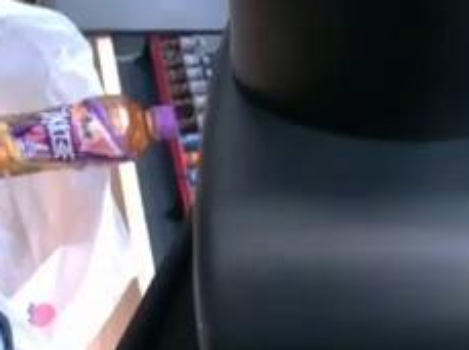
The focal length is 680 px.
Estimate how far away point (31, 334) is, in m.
0.553
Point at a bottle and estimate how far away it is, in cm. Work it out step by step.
Location: (99, 129)
Edge pixels: (42, 110), (50, 169)
Apparent span = √((50 − 42)² + (169 − 110)²) = 60 px
Real span ≈ 5.2 cm
Depth = focal length × real span ÷ apparent span = 680 × 5.2 ÷ 60 = 58.9 cm
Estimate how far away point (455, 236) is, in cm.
5.8
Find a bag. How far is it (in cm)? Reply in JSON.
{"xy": [48, 234], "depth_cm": 72.1}
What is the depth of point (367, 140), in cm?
6.4
